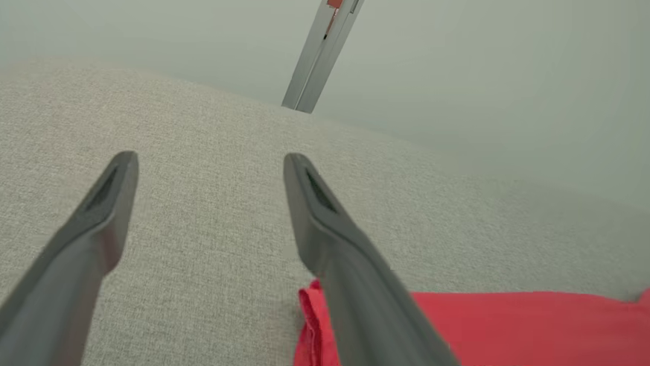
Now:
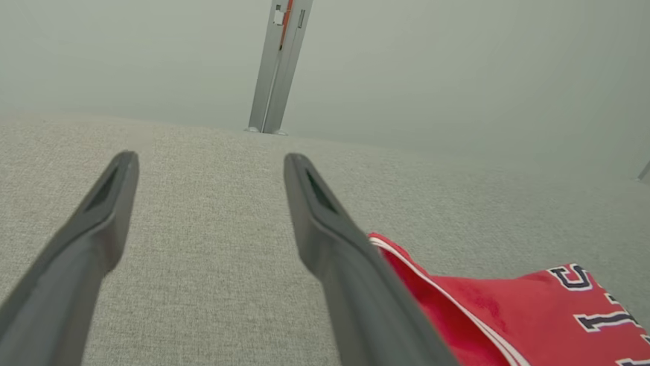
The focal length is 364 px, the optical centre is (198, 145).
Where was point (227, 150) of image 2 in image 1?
[271, 122]
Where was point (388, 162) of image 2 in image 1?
[425, 159]
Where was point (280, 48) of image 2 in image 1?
[328, 31]
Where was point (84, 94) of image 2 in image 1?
[125, 49]
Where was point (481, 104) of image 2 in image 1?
[520, 120]
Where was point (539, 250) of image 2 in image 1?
[565, 263]
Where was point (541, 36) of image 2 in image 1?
[597, 60]
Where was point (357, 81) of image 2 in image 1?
[399, 77]
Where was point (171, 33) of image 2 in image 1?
[222, 0]
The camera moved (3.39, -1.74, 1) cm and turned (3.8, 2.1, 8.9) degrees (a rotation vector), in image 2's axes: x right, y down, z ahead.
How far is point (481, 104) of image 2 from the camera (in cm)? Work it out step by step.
Same point in image 1: (520, 120)
Lens distortion: too large to triangulate
Estimated depth ≈ 79.2 cm
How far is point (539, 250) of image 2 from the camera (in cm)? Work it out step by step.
Same point in image 1: (565, 263)
Lens distortion: too large to triangulate
Estimated depth ≈ 32.6 cm
